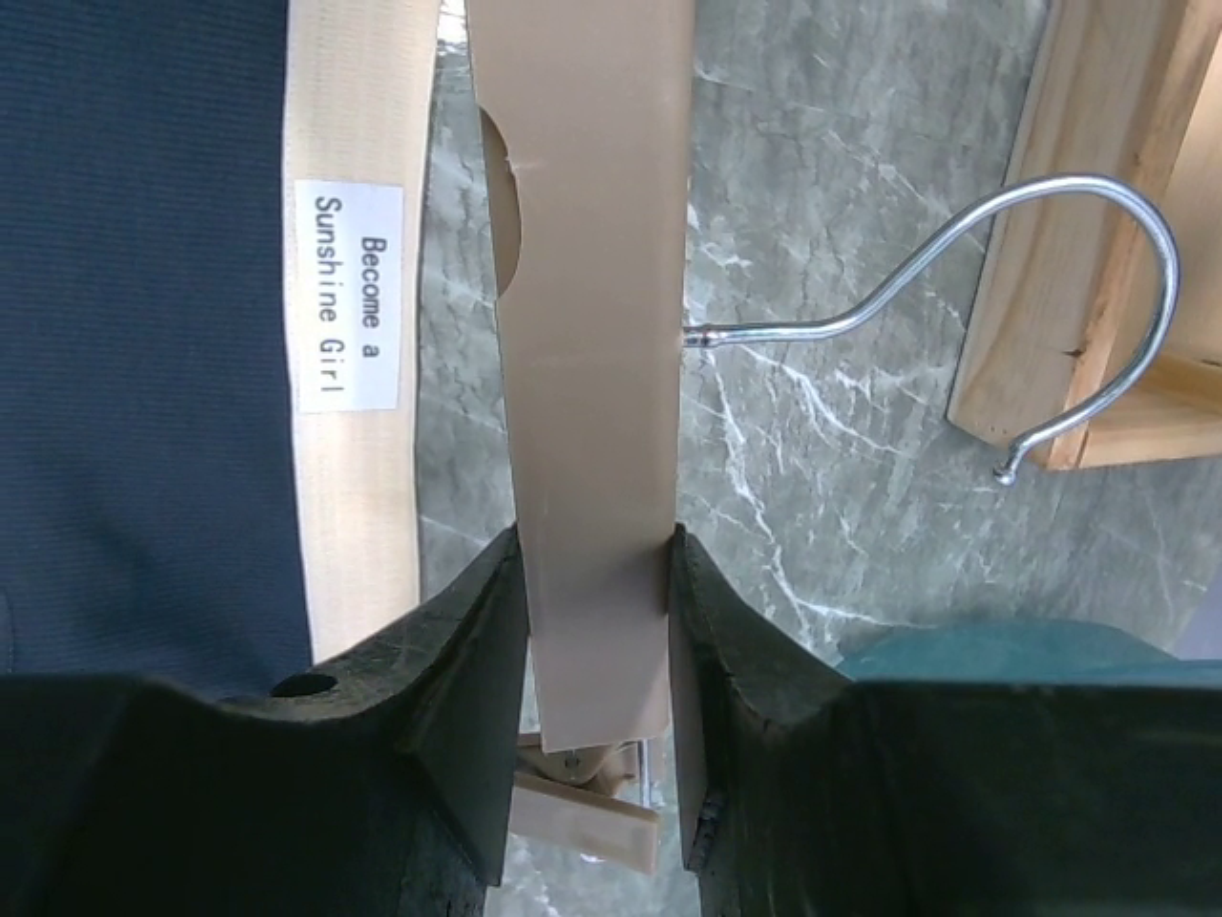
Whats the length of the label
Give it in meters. 0.063
